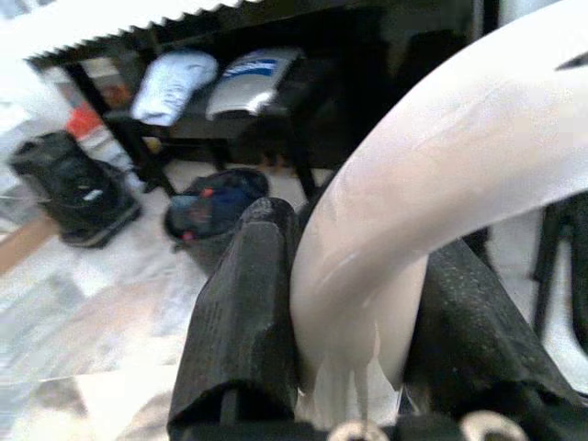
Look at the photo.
The camera's distance to pixel [363, 352] comes out to 0.06 metres.
The z-distance from the camera to pixel [72, 352] is 1.04 metres.
The camera sees pixel [451, 168] at a depth of 0.06 metres.
Pixel [21, 360] sits 1.06 metres from the camera.
The distance from pixel [215, 32] to pixel [363, 352] is 0.91 metres.
